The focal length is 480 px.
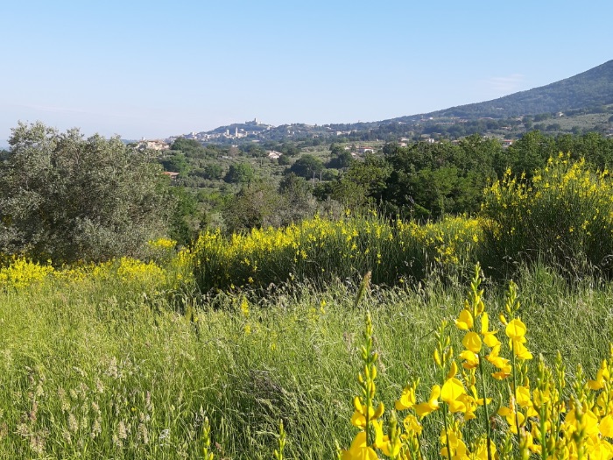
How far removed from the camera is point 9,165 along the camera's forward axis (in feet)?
37.7

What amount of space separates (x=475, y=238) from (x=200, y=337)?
369 cm

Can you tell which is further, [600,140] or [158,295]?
[600,140]

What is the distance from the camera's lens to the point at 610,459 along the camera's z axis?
90cm

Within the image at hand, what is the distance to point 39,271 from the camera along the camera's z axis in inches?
352

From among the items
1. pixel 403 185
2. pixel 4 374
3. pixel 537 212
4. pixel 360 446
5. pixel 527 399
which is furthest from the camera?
pixel 403 185

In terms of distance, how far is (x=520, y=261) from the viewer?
5148 mm

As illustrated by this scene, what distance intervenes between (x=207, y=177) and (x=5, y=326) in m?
72.4

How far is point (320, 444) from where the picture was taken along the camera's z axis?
1.93 metres

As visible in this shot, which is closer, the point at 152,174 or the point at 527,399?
the point at 527,399

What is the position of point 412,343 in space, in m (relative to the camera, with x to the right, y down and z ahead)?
(0.64, 0.69, 2.90)

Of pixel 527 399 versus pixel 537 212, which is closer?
pixel 527 399

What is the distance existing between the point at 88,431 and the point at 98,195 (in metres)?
10.4

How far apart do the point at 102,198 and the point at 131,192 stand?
84 cm

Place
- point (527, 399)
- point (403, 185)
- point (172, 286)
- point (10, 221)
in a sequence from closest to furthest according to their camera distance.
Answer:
point (527, 399)
point (172, 286)
point (10, 221)
point (403, 185)

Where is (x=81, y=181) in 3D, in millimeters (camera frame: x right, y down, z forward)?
(-5379, -1149, 11391)

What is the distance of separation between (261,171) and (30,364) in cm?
7361

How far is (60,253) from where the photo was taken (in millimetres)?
11227

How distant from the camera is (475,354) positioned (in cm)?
103

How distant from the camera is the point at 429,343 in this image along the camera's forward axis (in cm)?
282

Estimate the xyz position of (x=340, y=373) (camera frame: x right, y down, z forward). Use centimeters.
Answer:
(18, 75, 251)

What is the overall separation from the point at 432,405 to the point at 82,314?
422 centimetres

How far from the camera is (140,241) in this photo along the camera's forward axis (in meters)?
11.8
